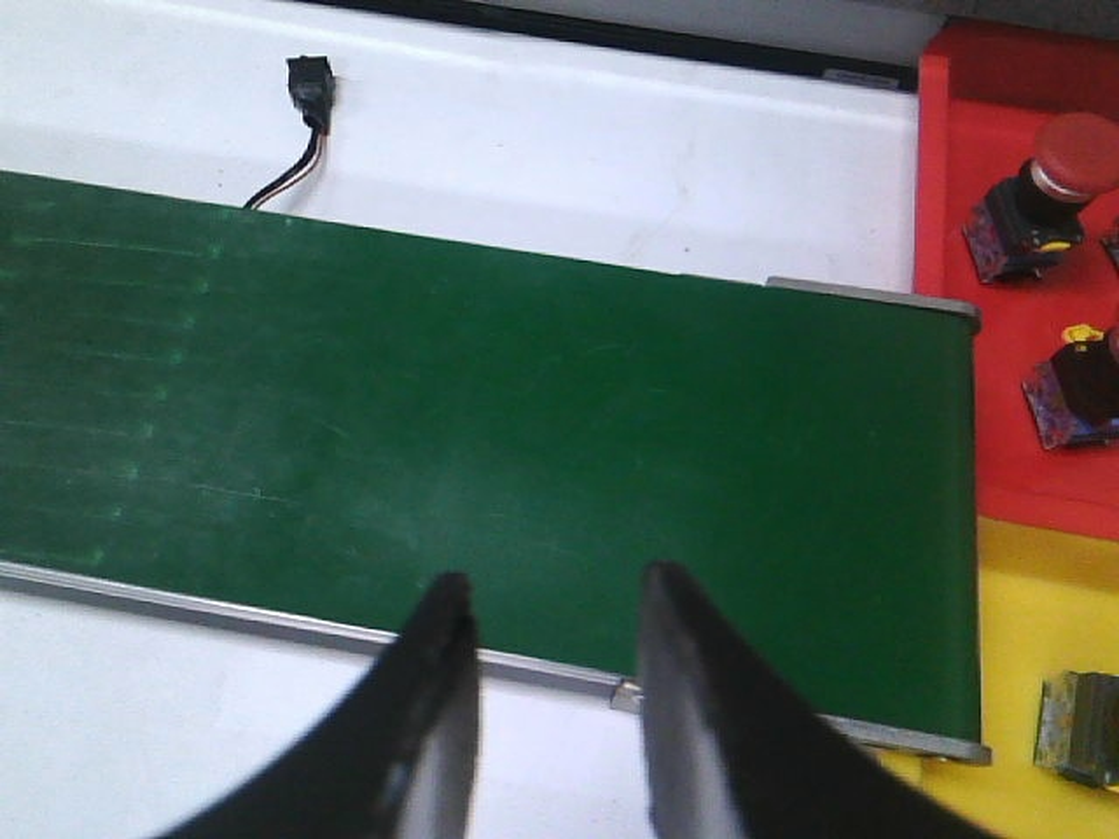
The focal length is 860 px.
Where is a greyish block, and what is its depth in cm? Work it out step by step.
Location: (1083, 731)
Edge pixels: (1076, 672), (1076, 782)
Size in pixels = 782 - 672 = 110 px
Physical size ≈ 3.6 cm
Depth = focal length · physical size / size in pixels = 860 · 3.6 / 110 = 28.1 cm
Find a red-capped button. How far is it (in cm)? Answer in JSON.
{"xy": [1048, 184], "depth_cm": 34.1}
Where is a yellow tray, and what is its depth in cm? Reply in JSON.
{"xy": [1032, 649], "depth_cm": 33.3}
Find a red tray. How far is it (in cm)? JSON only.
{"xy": [953, 282], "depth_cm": 39.7}
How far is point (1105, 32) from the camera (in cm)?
38.4
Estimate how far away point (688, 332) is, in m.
0.313
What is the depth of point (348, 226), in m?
0.329
